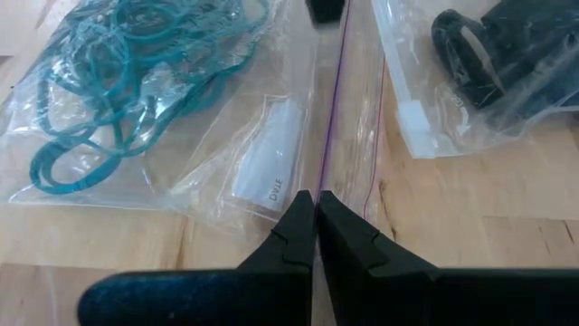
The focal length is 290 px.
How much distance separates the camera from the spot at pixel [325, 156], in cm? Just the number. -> 13.8
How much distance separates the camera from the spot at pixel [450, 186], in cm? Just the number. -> 13.0
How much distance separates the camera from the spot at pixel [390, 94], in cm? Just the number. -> 15.1
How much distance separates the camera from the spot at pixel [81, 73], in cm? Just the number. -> 14.0
